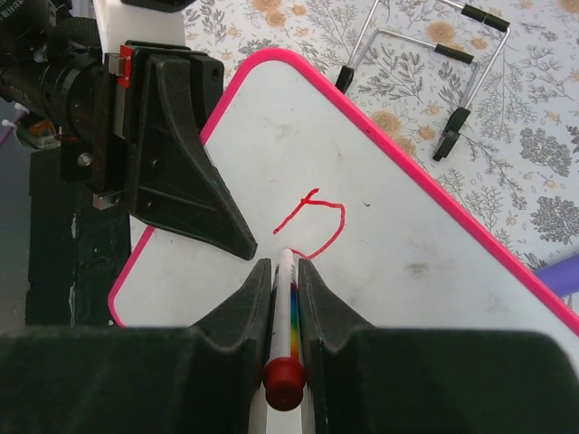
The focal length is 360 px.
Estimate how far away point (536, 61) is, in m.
0.481
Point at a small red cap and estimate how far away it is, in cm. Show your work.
Position in the image: (284, 380)
Edge pixels: (284, 357), (284, 410)
Apparent span = 410 - 357 = 53 px
Real span ≈ 1.1 cm
Distance from the camera = focal length * real span / apparent span = 360 * 1.1 / 53 = 7.5 cm
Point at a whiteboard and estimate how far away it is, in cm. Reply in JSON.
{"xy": [411, 261], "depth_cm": 18.2}
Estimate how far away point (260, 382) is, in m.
0.082
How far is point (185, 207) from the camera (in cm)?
21.9
